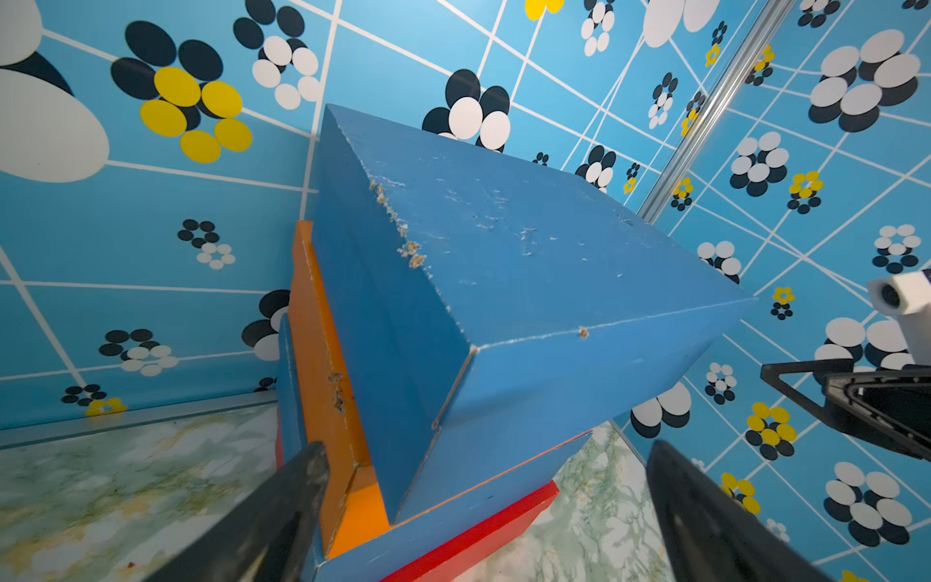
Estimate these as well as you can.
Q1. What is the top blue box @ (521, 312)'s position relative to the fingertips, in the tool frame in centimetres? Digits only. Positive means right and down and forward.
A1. [1.7, -1.6, 4.8]

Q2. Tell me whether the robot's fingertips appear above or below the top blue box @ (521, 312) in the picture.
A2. below

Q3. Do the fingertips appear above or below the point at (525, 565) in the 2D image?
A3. above

